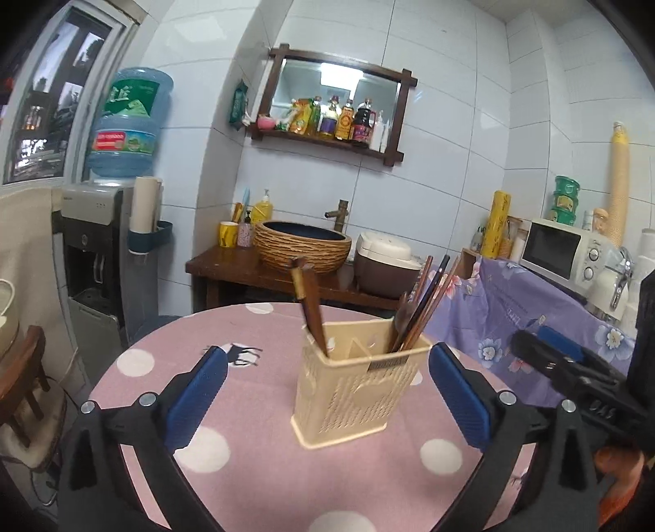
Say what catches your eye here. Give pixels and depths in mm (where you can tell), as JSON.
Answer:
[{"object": "woven basin", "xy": [303, 248], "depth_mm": 828}, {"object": "spoon", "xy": [403, 318], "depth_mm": 300}, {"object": "water dispenser", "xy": [107, 229]}, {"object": "pink dotted round table", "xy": [246, 409], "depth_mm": 303}, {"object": "cream plastic utensil holder", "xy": [360, 389], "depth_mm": 244}]

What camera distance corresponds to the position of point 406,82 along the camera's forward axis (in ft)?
3.200

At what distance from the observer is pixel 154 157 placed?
2.328 feet

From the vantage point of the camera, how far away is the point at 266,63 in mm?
933

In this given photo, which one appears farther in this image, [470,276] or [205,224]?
[470,276]

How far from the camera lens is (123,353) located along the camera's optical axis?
0.308 m

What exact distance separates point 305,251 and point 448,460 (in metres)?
0.715

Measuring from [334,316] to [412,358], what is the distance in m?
0.391

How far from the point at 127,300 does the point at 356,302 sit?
808mm

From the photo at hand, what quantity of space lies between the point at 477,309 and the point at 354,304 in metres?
0.533

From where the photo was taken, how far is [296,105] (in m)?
0.982

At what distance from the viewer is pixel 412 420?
33.8cm

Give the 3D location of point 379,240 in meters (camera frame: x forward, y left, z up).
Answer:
(0.819, -0.170, 0.112)

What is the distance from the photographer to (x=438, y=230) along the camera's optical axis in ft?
4.208

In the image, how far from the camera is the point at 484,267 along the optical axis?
42.76 inches

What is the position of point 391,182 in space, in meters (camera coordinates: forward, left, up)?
(1.192, -0.321, 0.468)

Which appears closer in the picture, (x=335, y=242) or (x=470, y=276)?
(x=335, y=242)

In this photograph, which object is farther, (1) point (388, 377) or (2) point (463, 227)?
(2) point (463, 227)
